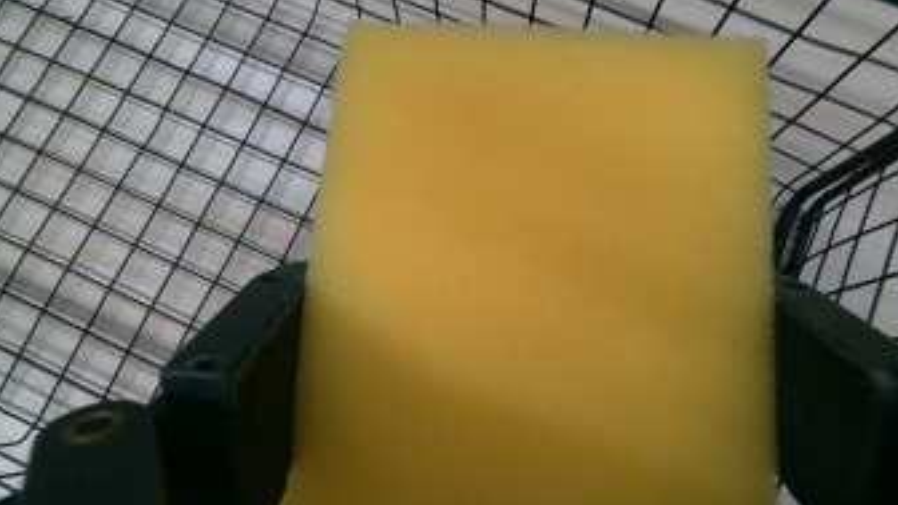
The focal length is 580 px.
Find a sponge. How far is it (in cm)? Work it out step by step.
Position in the image: (541, 295)
Edge pixels: (306, 299), (771, 299)
Apparent size = 771 - 306 = 465 px
Physical size: about 6.7 cm
Depth = focal length * physical size / apparent size = 580 * 6.7 / 465 = 8.4 cm
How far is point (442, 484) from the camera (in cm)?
7.9
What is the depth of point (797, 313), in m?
0.079
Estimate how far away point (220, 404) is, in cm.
6.4
